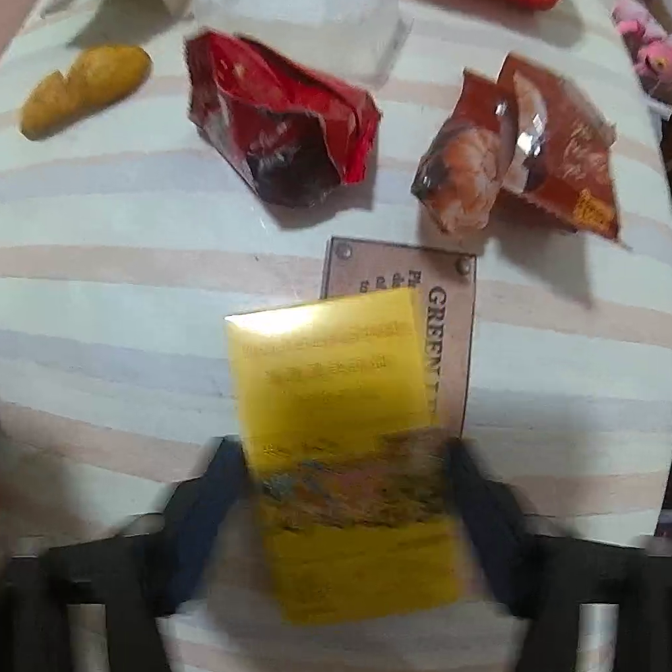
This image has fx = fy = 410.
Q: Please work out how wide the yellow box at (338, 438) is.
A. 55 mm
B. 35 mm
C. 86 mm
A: A.
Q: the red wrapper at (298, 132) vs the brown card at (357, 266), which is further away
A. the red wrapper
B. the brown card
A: B.
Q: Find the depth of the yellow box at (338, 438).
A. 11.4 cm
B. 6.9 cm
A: A.
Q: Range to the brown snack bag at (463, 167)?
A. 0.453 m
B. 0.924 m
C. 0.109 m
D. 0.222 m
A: C.
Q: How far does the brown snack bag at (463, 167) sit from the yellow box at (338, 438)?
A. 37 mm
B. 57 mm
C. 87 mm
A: C.
